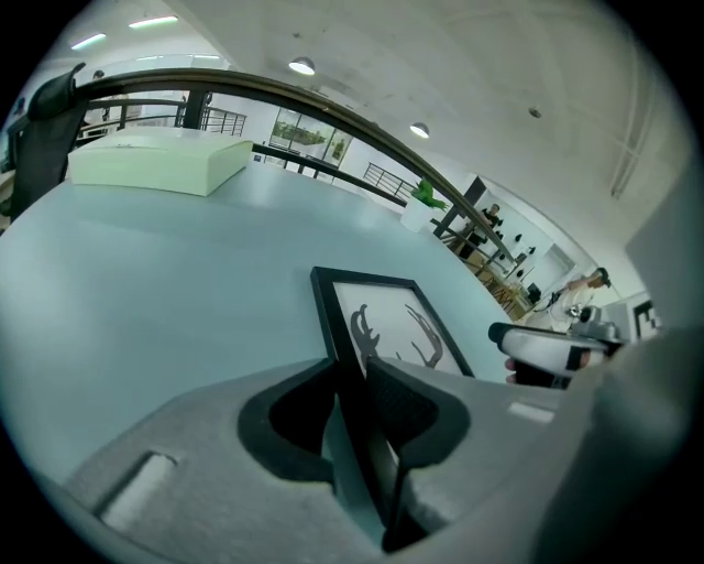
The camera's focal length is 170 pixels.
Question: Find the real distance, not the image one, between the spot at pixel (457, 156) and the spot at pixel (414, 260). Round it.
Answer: 5.44 m.

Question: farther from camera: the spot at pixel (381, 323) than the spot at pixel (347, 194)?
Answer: No.

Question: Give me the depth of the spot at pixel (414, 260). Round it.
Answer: 0.32 m.

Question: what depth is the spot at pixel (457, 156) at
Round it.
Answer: 3.51 m.

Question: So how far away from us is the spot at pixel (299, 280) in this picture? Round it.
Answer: 0.15 m.

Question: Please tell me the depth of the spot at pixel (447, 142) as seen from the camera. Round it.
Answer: 3.39 m.

